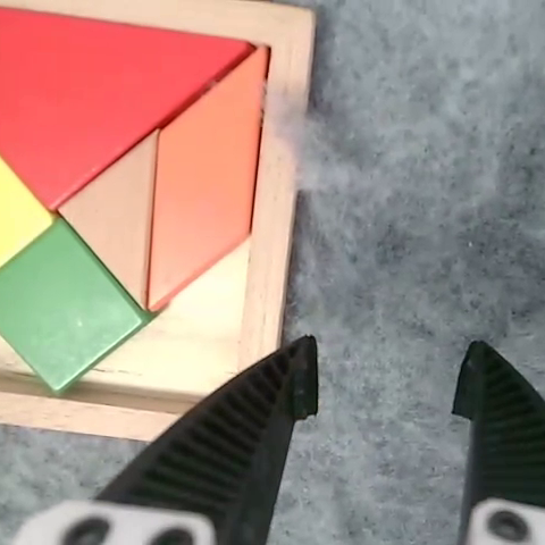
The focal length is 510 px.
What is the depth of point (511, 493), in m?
0.08
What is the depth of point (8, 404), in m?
0.16
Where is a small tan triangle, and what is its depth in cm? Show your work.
Position in the image: (114, 221)
Opposite edges: (59, 211), (151, 218)
Span in the image = sqrt((151 - 59)^2 + (218 - 211)^2) = 92 px
Physical span ≈ 2.6 cm
Distance from the camera = focal length * physical span / span in the image = 510 * 2.6 / 92 = 14.4 cm
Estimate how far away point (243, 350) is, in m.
0.15
